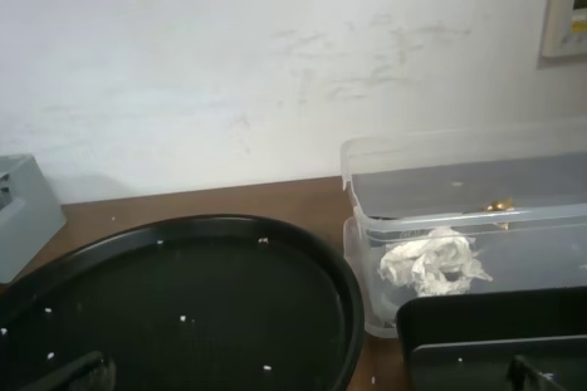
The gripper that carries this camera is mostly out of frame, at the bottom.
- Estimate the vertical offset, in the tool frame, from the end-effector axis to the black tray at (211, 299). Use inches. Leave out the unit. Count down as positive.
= 6.1
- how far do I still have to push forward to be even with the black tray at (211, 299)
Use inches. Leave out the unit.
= 9.9
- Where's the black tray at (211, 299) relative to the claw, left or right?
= left
